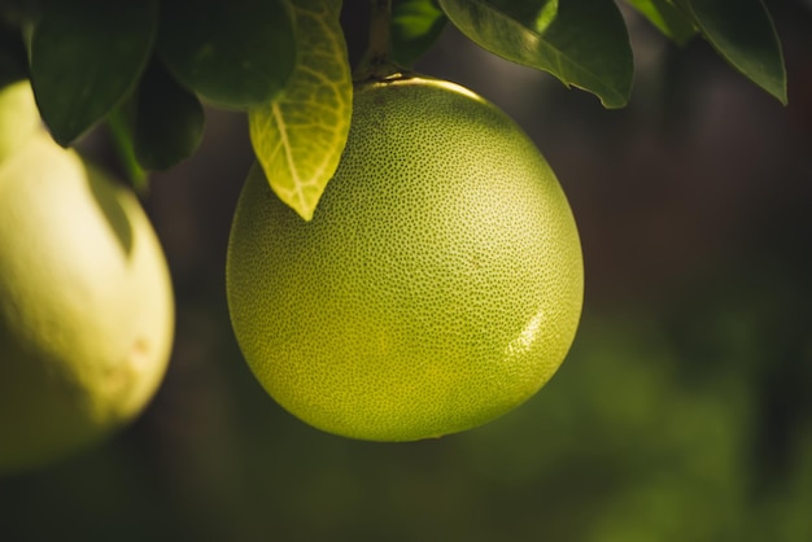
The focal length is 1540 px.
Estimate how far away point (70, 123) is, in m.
0.573
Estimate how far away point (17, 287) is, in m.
0.802
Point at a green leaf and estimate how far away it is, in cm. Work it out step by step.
Position in the image: (165, 119)
Edges: (158, 61), (167, 167)
Apparent span = sqrt((167 - 158)^2 + (167 - 61)^2) = 106 px
Physical span: about 4.5 cm
Depth = focal length * physical span / apparent span = 1540 * 4.5 / 106 = 65.4 cm
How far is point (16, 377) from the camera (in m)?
0.804
